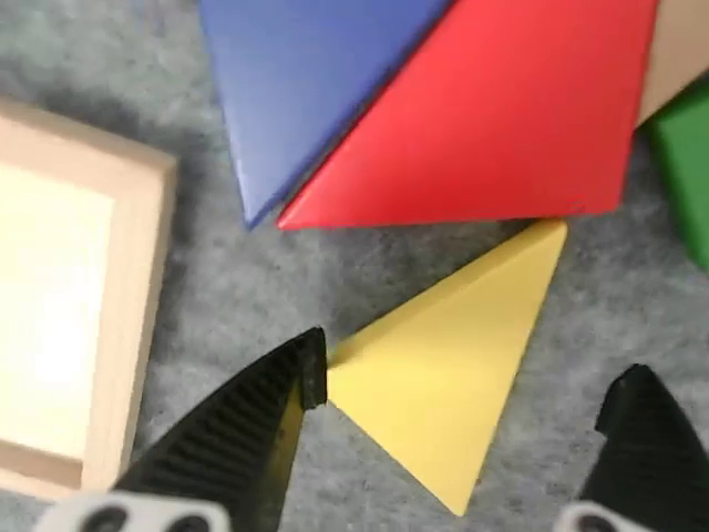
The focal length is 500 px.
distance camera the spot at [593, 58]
The camera is 8.5 cm from the spot at [593, 58].

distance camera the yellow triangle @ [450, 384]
The camera is 12.6 cm from the yellow triangle @ [450, 384].

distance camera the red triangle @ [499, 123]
The camera is 9.1 cm from the red triangle @ [499, 123].

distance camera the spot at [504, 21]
The camera is 8.3 cm from the spot at [504, 21].

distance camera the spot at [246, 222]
The camera is 10.6 cm from the spot at [246, 222].

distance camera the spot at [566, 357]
The camera is 13.0 cm from the spot at [566, 357].

